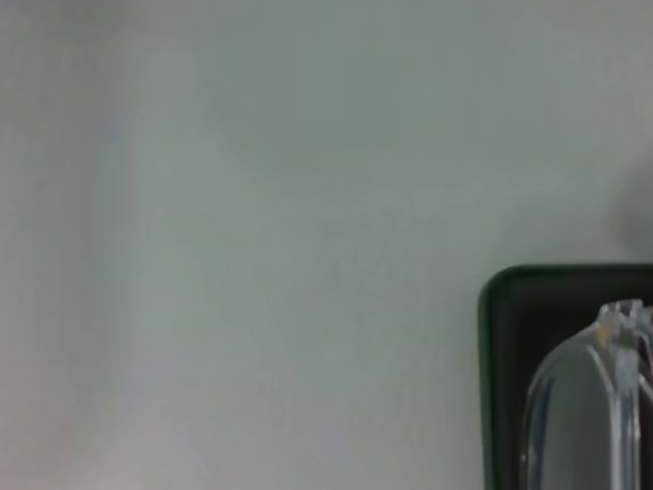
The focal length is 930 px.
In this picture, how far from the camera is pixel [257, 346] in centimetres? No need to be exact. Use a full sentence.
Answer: Judging by eye, pixel [257, 346] is 23 centimetres from the camera.
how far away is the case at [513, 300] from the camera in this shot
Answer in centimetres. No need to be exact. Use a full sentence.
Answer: In camera coordinates, the case at [513, 300] has a depth of 22 centimetres.
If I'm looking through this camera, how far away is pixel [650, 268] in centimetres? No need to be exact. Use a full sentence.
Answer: Looking through the camera, pixel [650, 268] is about 22 centimetres away.
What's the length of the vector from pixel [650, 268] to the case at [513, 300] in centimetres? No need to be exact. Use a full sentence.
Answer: Measured point to point, pixel [650, 268] and the case at [513, 300] are 3 centimetres apart.
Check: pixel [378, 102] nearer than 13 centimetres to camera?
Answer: No.
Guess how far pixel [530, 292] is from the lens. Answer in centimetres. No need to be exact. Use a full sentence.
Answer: The camera's distance to pixel [530, 292] comes out to 22 centimetres.
